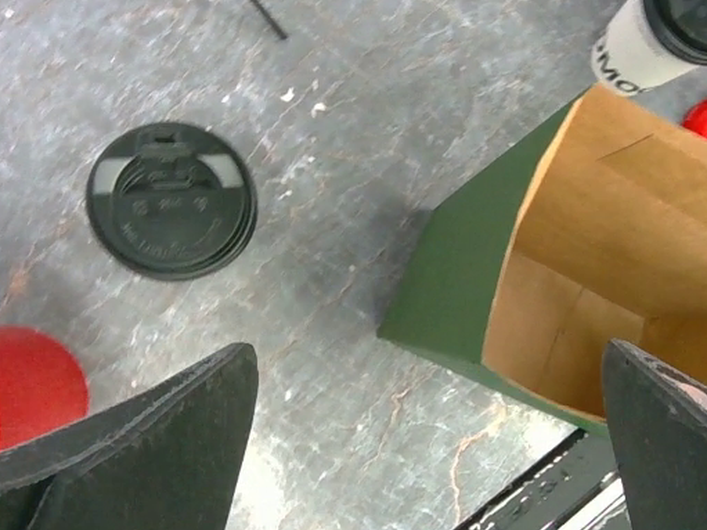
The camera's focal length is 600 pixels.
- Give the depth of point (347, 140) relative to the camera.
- Point (347, 140) sits about 47.5 cm away.
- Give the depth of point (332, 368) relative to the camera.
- Point (332, 368) sits about 45.8 cm away.
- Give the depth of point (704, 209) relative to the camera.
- Point (704, 209) sits about 25.0 cm away.
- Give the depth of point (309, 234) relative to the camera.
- Point (309, 234) sits about 46.5 cm away.
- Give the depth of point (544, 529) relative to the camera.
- Point (544, 529) sits about 46.1 cm away.
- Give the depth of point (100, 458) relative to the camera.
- Point (100, 458) sits about 8.4 cm away.
